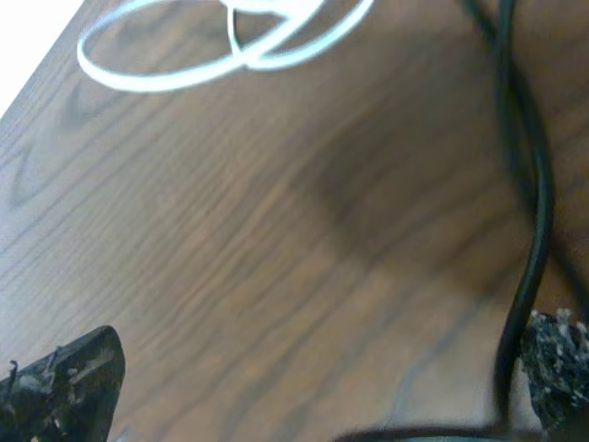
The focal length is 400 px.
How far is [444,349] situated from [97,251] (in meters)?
0.216

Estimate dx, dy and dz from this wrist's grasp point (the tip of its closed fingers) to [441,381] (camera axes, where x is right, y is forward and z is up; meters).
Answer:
(0.045, 0.036, -0.019)

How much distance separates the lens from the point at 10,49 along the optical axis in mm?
321

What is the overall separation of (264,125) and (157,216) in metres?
0.084

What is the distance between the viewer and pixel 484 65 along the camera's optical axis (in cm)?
13.4

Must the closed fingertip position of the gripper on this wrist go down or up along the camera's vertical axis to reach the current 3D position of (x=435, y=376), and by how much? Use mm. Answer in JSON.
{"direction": "down", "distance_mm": 18}

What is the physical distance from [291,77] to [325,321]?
0.109m

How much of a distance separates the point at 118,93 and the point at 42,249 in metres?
0.130

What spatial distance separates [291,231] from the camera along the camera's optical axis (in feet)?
0.566

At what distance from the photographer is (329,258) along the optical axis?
0.526 ft

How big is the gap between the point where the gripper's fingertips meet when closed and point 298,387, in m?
0.075

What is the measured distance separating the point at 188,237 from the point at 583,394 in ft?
0.581

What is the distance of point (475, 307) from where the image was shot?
0.417 ft

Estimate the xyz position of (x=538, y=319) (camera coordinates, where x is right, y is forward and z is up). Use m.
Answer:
(0.073, 0.116, -0.030)

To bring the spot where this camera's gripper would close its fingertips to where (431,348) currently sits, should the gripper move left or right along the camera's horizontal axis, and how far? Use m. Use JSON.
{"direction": "right", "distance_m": 0.043}

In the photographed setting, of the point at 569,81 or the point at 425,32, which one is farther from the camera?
the point at 425,32

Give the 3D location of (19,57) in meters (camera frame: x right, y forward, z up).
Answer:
(-0.223, 0.329, 0.133)

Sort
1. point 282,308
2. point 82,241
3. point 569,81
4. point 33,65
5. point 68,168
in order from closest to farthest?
point 569,81, point 282,308, point 82,241, point 68,168, point 33,65

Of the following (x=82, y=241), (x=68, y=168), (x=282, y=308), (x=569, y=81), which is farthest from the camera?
(x=68, y=168)

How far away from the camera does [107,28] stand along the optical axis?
0.281m

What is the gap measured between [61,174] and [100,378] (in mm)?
251

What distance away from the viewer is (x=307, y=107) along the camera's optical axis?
175 millimetres

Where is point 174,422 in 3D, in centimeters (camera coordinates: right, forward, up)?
(-5.9, 20.0, -10.0)

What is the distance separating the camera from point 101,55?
0.281 m

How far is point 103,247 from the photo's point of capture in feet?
0.829

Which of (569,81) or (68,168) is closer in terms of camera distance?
(569,81)
